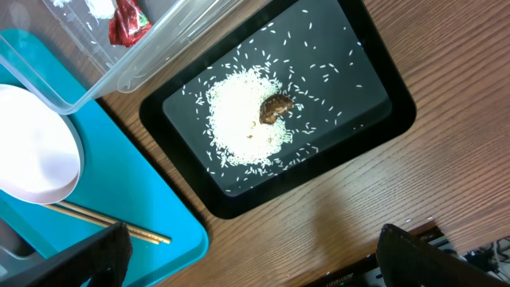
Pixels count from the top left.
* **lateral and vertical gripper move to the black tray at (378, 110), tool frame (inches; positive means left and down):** -5.8, 0.8
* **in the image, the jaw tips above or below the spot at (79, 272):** above
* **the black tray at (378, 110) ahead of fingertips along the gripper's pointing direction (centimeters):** 22.1
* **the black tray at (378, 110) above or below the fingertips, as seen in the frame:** above
